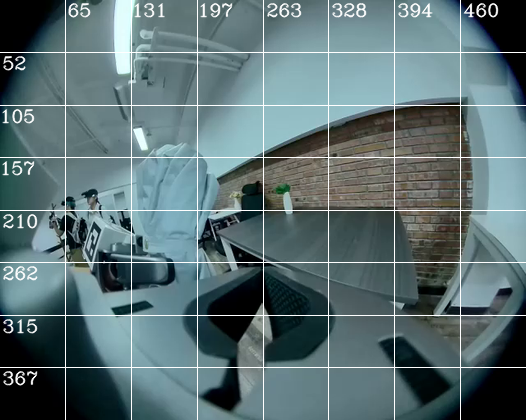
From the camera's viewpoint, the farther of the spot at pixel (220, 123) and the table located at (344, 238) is the spot at pixel (220, 123).
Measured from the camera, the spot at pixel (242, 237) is eighty-two centimetres away.
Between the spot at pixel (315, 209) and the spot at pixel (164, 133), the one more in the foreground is the spot at pixel (315, 209).
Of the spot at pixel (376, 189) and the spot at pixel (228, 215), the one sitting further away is the spot at pixel (228, 215).
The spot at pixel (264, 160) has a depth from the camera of one hundred fifty-three centimetres.
